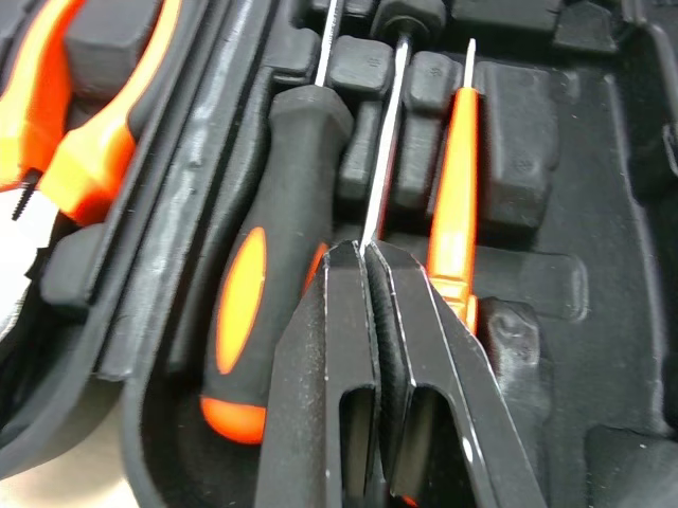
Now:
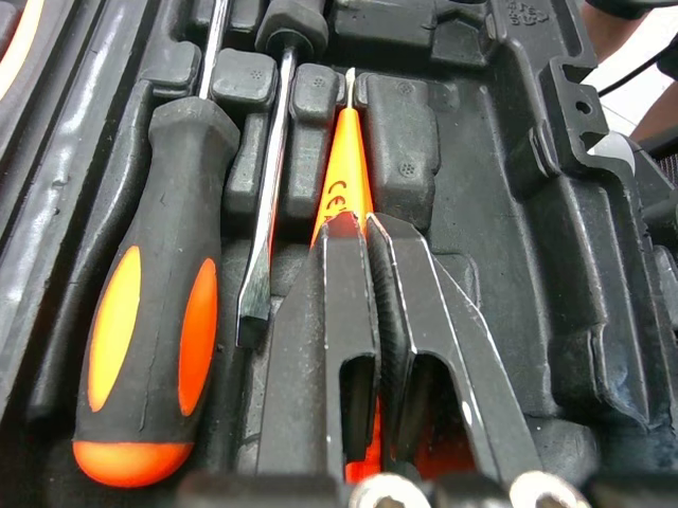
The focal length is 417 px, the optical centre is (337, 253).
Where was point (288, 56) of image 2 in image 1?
[403, 44]
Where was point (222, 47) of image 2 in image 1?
[340, 34]
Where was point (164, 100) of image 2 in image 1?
[285, 86]
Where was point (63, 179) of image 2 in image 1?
[198, 161]
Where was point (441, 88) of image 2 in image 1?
[560, 76]
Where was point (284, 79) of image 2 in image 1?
[399, 68]
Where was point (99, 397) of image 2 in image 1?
[226, 362]
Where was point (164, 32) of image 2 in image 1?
[286, 19]
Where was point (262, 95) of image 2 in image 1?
[377, 83]
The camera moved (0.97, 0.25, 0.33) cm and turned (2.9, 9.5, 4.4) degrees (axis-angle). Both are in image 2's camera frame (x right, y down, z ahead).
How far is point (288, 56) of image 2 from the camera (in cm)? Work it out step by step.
Same point in image 1: (403, 44)
Lens distortion: small
Corrected for the turn = (403, 44) rotated by (-2.9, -9.5, -4.4) degrees = (318, 70)
Parallax in x = 318 - 288 = 30 px
Pixels from centre = 318 - 337 = -19 px
Depth = (focal length * move right - pixels from centre * move ahead) / parallax = (417 * 0.97 - (-19) * 0.33) / 30 = (404.49 - (-6.27)) / 30 = 410.76 / 30 = 13.7 cm
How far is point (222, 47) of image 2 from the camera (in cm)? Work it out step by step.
Same point in image 1: (340, 34)
Lens distortion: small
Corrected for the turn = (340, 34) rotated by (-2.9, -9.5, -4.4) degrees = (255, 60)
Parallax in x = 255 - 222 = 33 px
Pixels from centre = 255 - 337 = -82 px
Depth = (focal length * move right - pixels from centre * move ahead) / parallax = (417 * 0.97 - (-82) * 0.33) / 33 = (404.49 - (-27.06)) / 33 = 431.55 / 33 = 13.1 cm
